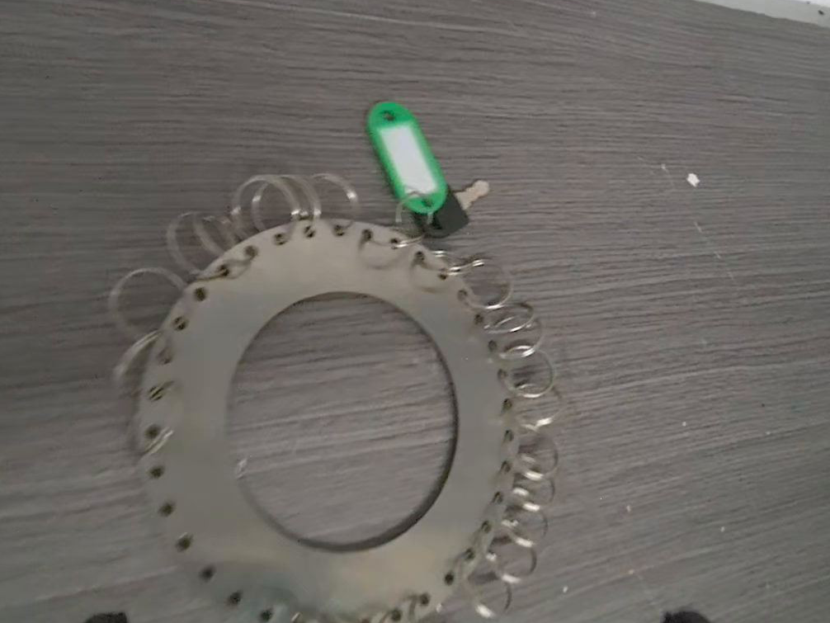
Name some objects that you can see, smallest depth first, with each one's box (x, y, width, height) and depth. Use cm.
1. metal ring plate: [136, 221, 380, 398], 17.9 cm
2. small metal ring: [516, 425, 43, 57], 22.5 cm
3. green key tag: [366, 101, 82, 115], 22.5 cm
4. small metal ring: [482, 301, 57, 34], 23.6 cm

